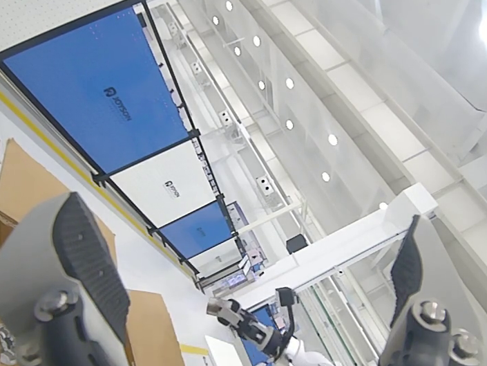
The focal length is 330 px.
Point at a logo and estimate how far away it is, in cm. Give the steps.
Position in the image: (108, 92)
Endpoints: (107, 87), (127, 120)
Span in the image = √((127 - 107)² + (120 - 87)²) = 39 px
Real span ≈ 33.7 cm
Distance from the camera = focal length × real span / span in the image = 330 × 33.7 / 39 = 285.2 cm
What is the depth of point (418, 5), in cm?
603.0
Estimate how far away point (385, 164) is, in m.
8.379
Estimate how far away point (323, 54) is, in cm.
875.3
